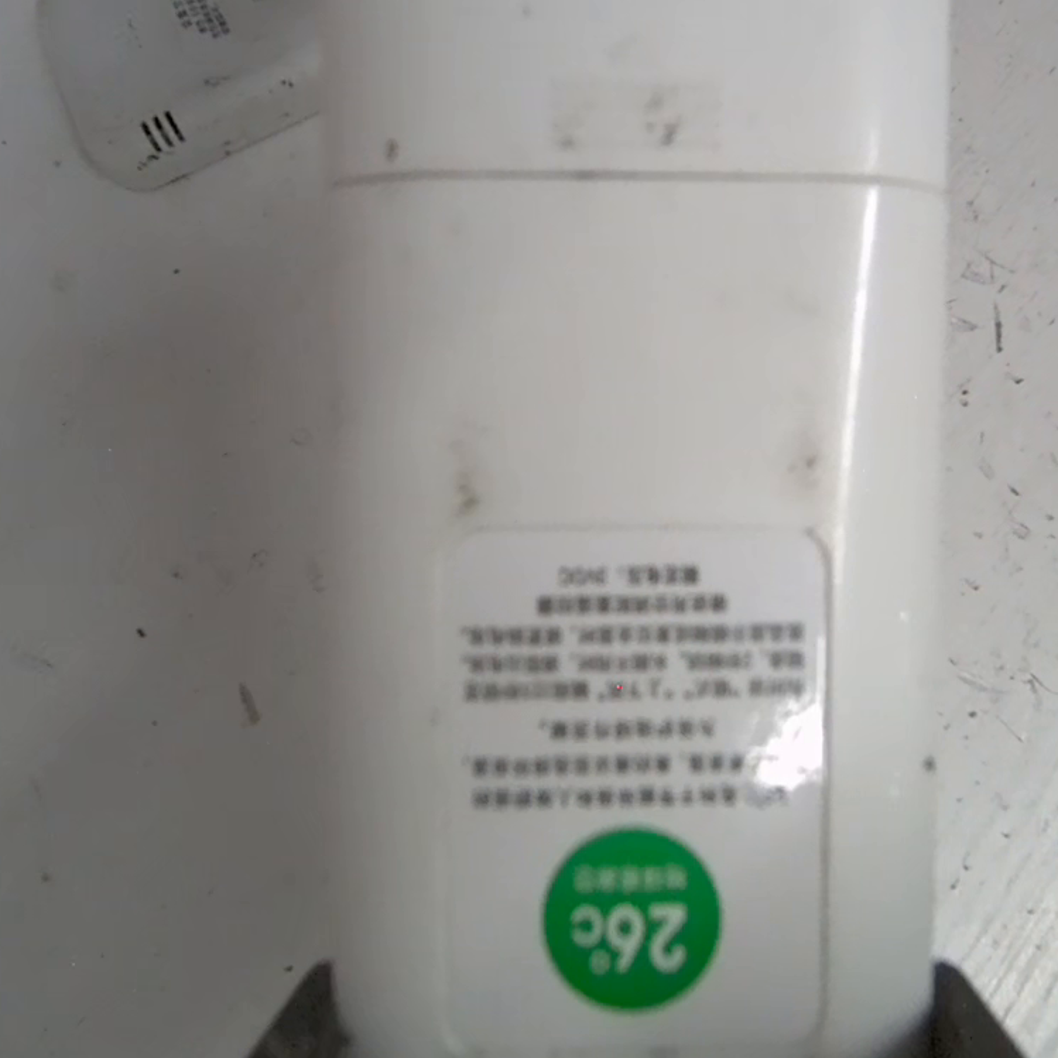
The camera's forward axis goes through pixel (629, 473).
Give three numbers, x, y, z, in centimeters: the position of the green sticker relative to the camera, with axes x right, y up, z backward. [0.0, -3.5, -7.9]
